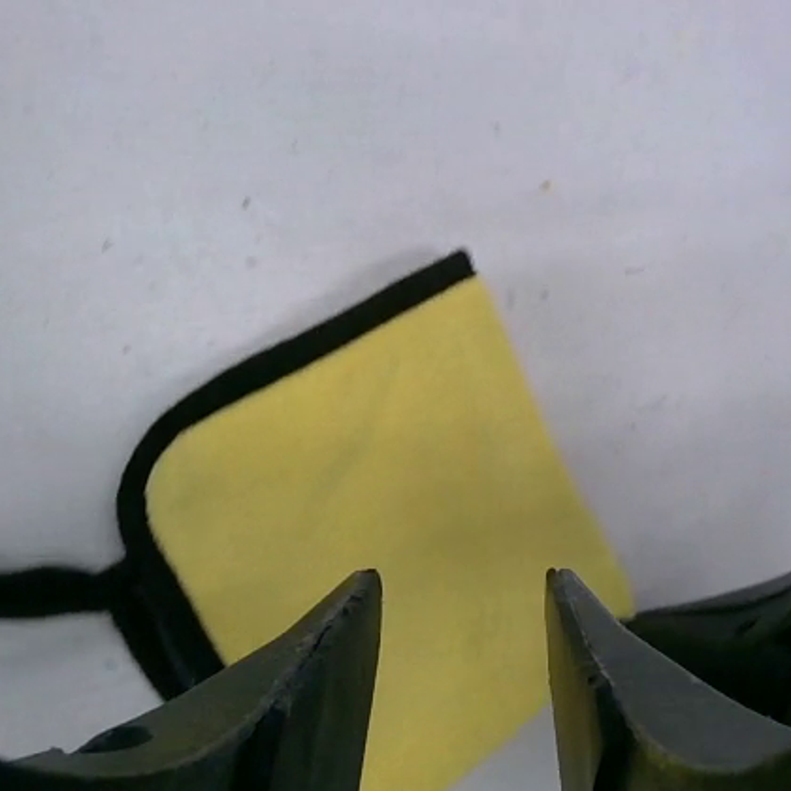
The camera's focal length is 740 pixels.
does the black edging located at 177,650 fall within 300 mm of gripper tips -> Yep.
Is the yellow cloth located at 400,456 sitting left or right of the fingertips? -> Left.
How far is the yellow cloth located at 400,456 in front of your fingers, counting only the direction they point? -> Around 0.096 m.
